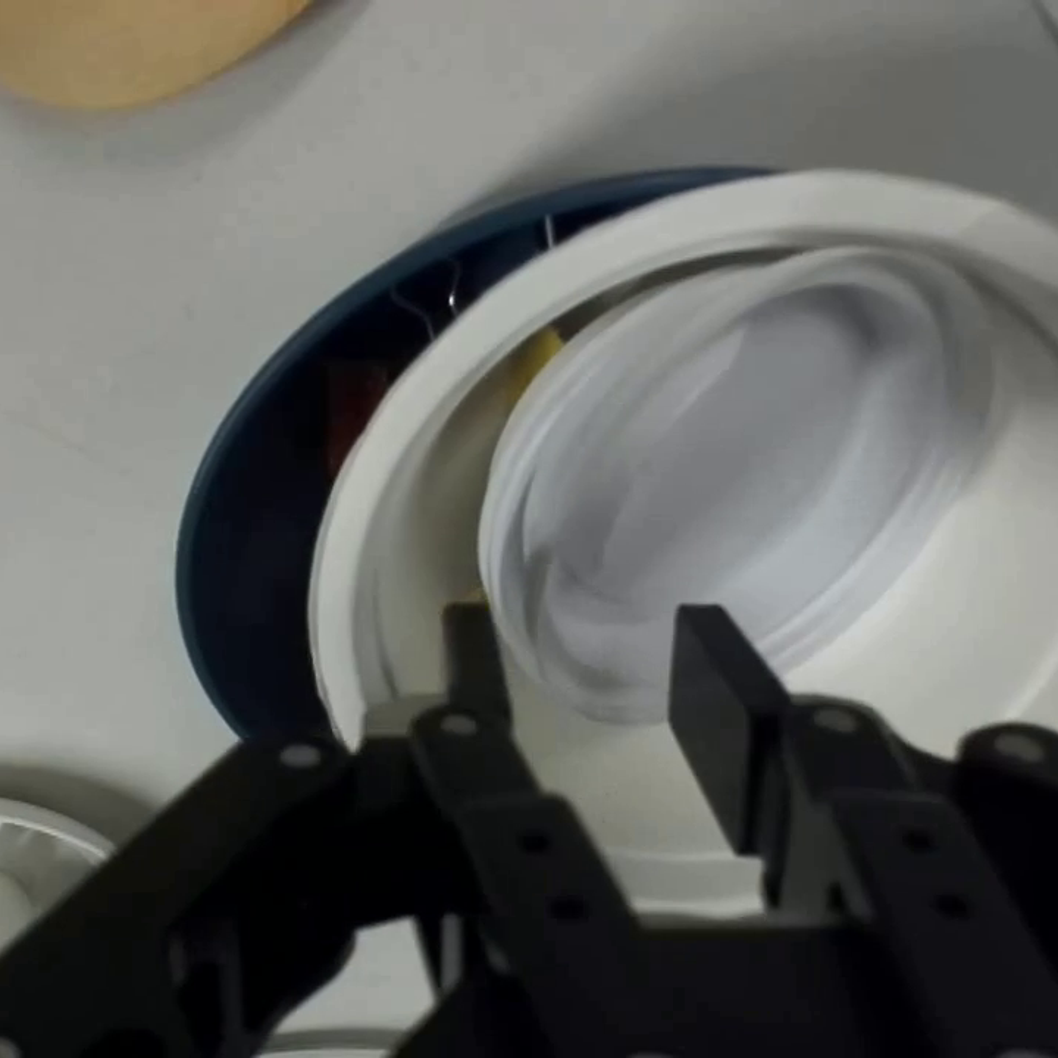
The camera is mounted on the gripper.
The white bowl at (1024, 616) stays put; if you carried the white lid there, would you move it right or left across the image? Right.
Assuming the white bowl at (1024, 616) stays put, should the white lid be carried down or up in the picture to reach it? Down.
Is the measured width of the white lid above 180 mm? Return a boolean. False
